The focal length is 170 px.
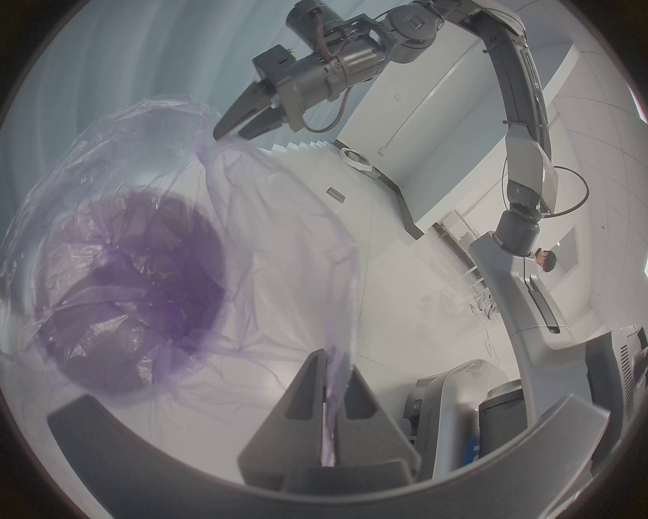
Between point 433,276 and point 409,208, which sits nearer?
point 433,276

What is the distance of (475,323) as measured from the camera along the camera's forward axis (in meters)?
1.053

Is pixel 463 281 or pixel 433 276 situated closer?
pixel 433 276

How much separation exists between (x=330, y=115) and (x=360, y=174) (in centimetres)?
61.8

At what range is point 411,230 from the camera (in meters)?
1.262

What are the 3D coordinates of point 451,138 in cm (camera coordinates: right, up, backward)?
(129.7, 123.8, -131.7)

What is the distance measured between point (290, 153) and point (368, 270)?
34.84 inches

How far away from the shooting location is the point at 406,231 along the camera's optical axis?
1271 mm

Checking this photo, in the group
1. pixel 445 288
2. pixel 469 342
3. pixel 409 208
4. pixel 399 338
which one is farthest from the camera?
pixel 409 208

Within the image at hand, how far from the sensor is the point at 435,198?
3.746 ft

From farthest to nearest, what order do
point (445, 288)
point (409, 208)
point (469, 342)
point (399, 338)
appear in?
point (409, 208)
point (445, 288)
point (469, 342)
point (399, 338)

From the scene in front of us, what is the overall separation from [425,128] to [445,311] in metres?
1.894

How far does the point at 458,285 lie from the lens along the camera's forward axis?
1.284 metres

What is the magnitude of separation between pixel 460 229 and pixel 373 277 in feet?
6.273

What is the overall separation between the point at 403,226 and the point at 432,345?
94.5cm

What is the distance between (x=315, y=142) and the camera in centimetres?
137.9

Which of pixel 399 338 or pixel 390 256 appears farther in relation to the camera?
pixel 390 256

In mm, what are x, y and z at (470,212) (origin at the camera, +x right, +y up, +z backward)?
(1799, 586, -1723)

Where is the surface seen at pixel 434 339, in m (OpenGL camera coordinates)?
(0.496, -0.359, -0.664)

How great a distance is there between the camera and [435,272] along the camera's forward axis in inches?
44.24

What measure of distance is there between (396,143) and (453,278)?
1560 mm

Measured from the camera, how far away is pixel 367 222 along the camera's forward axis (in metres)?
0.979

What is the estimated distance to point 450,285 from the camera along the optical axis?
3.787 ft
